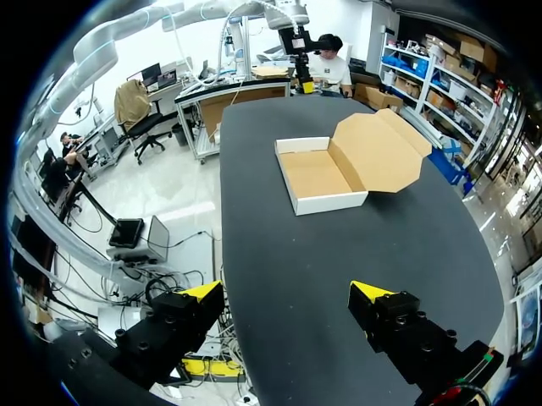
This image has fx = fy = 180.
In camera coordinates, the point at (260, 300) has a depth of twenty-four centimetres.
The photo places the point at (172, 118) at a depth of two hundred fifty centimetres.
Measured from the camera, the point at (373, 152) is thirty-three centimetres away.
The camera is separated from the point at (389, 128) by thirty-two centimetres.
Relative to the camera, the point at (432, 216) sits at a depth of thirty-three centimetres.
